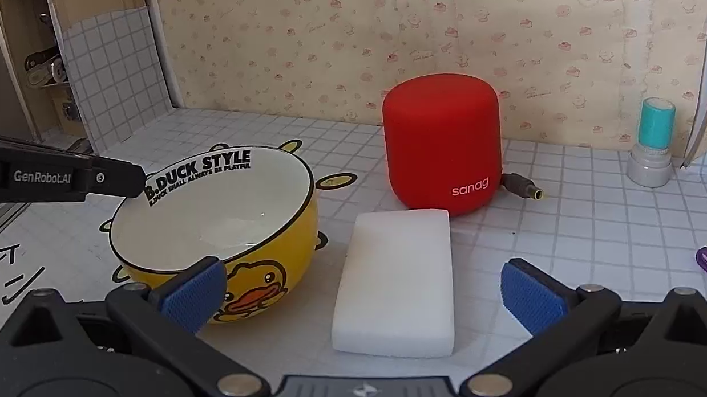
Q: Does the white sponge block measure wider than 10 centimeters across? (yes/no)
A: no
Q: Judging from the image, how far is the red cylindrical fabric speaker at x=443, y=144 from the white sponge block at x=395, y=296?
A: They're about 9.6 centimeters apart.
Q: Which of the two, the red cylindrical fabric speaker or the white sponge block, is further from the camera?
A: That would be the red cylindrical fabric speaker.
